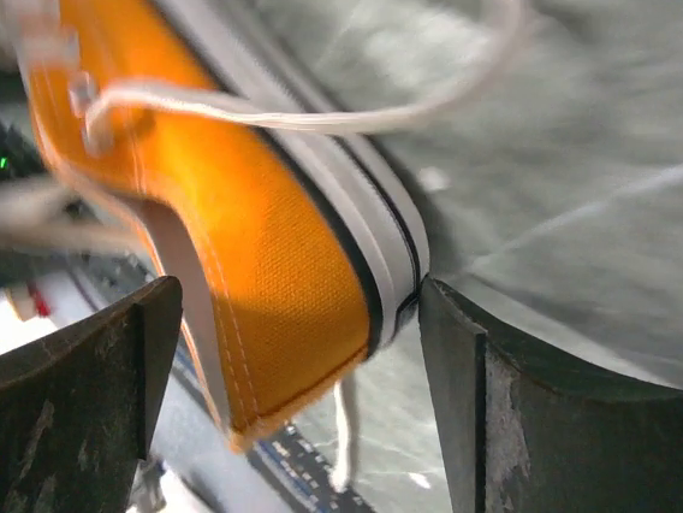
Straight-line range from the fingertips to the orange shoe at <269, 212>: 2.4 cm.
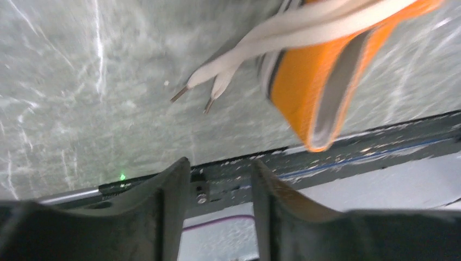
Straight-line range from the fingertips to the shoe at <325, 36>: 9.1 cm.
